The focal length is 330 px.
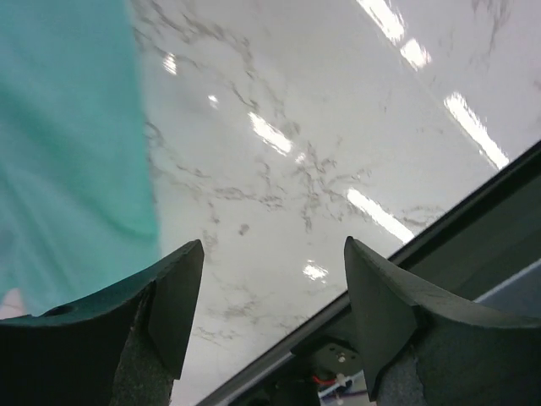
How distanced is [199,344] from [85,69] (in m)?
0.294

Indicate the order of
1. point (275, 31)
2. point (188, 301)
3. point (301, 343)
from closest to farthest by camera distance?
point (188, 301)
point (275, 31)
point (301, 343)

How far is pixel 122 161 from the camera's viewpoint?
0.224 metres

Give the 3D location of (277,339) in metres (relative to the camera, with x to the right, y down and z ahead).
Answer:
(0.003, 0.157, 0.383)

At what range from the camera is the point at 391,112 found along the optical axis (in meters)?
0.231

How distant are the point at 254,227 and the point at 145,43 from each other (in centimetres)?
15.2

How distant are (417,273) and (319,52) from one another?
24.8 cm

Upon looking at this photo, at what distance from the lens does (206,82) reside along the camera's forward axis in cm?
20.1

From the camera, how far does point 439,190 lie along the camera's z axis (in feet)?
0.924

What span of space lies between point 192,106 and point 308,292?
0.217 metres

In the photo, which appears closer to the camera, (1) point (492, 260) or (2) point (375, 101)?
(2) point (375, 101)

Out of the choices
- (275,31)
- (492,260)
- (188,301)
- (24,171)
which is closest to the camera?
(188,301)

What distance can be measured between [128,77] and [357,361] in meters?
0.410

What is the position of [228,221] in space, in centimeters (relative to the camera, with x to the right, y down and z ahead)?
(-3.8, 1.3, 26.8)

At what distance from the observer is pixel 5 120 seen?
0.197 meters

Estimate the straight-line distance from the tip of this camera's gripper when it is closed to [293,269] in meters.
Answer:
0.171

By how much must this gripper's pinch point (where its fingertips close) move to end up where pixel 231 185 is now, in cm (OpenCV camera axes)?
(-3.1, -3.3, 9.9)

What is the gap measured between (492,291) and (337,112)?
303 millimetres

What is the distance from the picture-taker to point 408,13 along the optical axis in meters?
0.194

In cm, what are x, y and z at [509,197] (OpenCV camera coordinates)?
(21.1, -0.6, 29.5)

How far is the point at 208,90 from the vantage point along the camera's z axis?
8.04 inches

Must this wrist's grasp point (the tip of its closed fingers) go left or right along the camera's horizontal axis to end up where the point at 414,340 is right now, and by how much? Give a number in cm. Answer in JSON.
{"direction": "right", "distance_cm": 3.3}

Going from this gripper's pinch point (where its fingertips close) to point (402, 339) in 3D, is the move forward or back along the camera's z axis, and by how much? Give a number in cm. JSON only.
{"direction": "back", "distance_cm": 7.0}

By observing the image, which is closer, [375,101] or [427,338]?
[427,338]

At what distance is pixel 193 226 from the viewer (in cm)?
26.5

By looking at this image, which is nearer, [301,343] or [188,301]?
[188,301]

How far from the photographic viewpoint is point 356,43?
0.200 m
